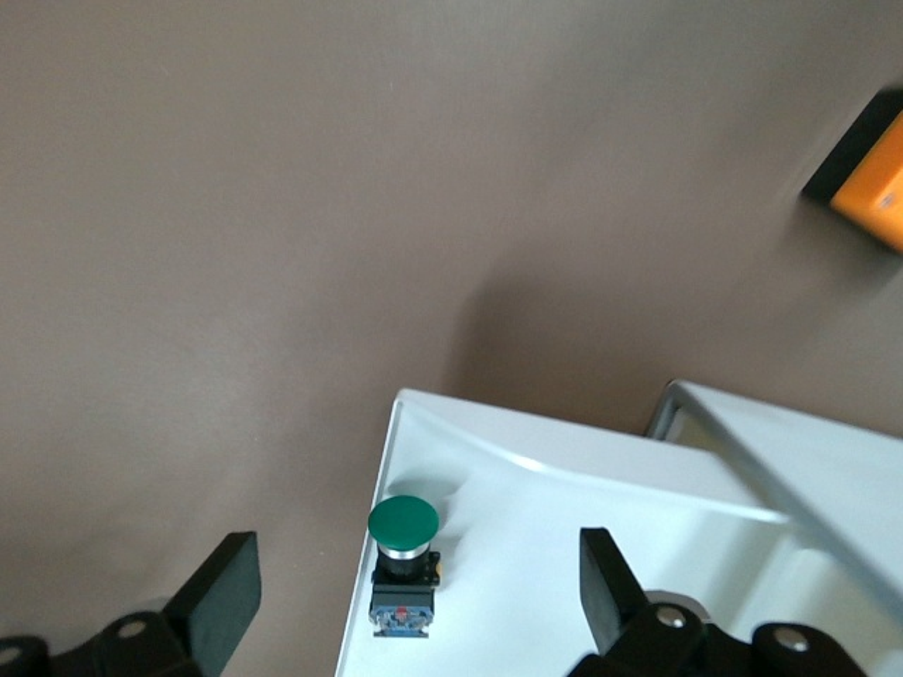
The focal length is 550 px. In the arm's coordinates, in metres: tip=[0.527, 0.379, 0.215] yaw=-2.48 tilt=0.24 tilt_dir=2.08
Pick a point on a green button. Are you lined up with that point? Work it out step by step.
Green button: at (402, 522)
Going straight down, the gripper lands at: (446, 320)
Error right in the image ≈ -0.018 m
Error up in the image ≈ -0.069 m
Image right, in the arm's axes = (cos(yaw), sin(yaw)) = (cos(-2.48), sin(-2.48)) = (-0.789, -0.614)
Image up, in the arm's axes = (-sin(yaw), cos(yaw)) = (0.614, -0.789)
Move = error right · image right + error up · image up = -0.018 · (-0.789, -0.614) + (-0.069) · (0.614, -0.789) = (-0.028, 0.065) m
New position = tip + move = (0.527, 0.379) + (-0.028, 0.065) = (0.499, 0.444) m
Distance to move = √((-0.028)² + 0.065²) = 0.071 m
Lined up (within 0.02 m)? 0.071 ≥ 0.02, so no
